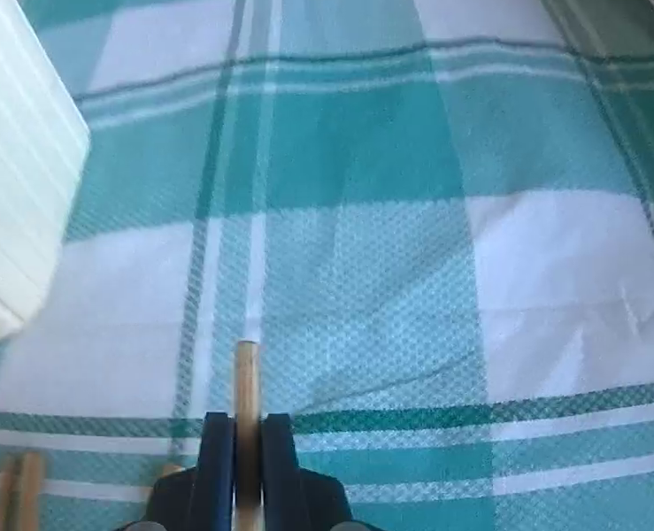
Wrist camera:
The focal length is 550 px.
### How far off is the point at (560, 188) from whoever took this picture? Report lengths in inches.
7.7 in

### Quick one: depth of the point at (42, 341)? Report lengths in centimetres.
18.3 cm

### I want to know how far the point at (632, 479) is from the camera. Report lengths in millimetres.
141 mm

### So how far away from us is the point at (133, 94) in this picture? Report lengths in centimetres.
25.2 cm

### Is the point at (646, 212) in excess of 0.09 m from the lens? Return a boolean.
true

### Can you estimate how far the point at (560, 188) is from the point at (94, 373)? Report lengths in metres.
0.185 m

